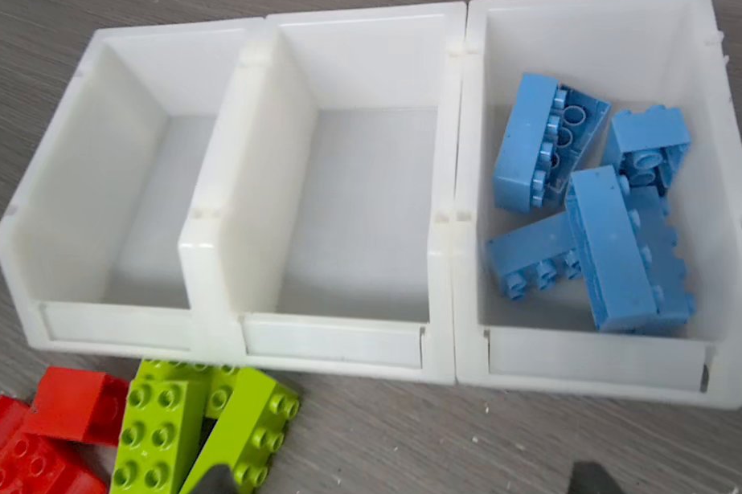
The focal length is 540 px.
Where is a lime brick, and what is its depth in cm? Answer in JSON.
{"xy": [163, 408], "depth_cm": 25.7}
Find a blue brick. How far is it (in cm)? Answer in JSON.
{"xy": [555, 117], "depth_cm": 27.8}
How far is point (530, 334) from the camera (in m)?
0.238
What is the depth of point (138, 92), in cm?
37.3
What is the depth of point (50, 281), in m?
0.307
